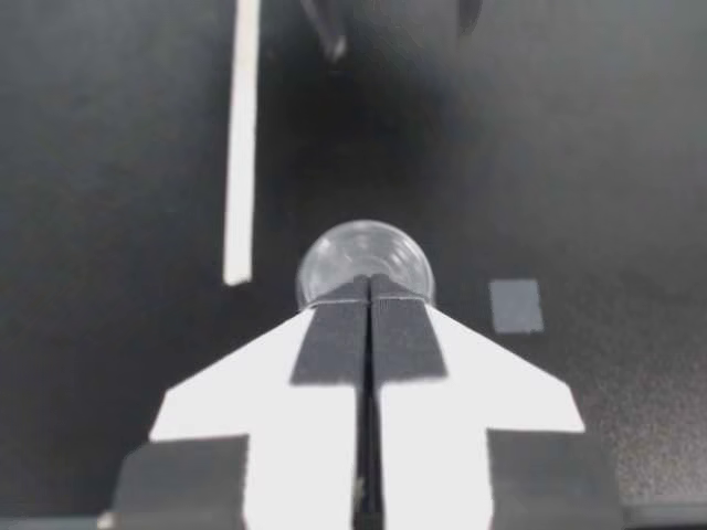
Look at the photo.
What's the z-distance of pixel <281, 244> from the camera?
26.7 cm.

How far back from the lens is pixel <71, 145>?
27.4 cm.

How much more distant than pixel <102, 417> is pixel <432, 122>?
5.6 cm.

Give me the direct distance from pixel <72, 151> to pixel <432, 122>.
14.4 cm.

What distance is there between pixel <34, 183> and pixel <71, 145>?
2.1 cm.

